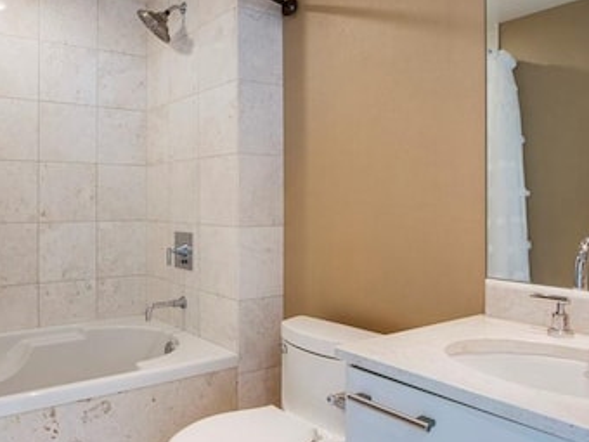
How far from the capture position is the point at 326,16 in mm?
2095

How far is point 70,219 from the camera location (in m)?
2.62

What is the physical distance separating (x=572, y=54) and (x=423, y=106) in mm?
438

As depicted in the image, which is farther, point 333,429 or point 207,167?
point 207,167

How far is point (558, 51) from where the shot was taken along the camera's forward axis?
1525 mm

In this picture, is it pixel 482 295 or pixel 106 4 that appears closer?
pixel 482 295

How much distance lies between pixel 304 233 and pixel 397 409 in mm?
1182

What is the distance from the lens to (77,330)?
259cm

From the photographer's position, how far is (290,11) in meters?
2.23

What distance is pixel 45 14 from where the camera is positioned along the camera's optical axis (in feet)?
8.07

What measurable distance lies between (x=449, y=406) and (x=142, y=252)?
2.23 meters

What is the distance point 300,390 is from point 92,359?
1327 mm

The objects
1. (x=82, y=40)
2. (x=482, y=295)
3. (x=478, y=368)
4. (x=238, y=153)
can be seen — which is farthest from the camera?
(x=82, y=40)

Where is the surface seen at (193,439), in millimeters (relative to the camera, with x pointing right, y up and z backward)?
(-339, -706, -1602)

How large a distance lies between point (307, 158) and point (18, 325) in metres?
1.75

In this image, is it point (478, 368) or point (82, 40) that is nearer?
point (478, 368)

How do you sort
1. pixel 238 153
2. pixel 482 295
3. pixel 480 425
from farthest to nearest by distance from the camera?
pixel 238 153 → pixel 482 295 → pixel 480 425

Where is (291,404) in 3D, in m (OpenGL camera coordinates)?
(-0.03, -0.70, -1.94)

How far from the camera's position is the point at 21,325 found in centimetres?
246

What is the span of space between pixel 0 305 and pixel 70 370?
1.63 ft

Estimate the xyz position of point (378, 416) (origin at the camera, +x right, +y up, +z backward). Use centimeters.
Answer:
(18, -44, -118)

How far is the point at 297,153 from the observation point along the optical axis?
2262 millimetres

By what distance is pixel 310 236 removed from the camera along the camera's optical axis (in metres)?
2.22
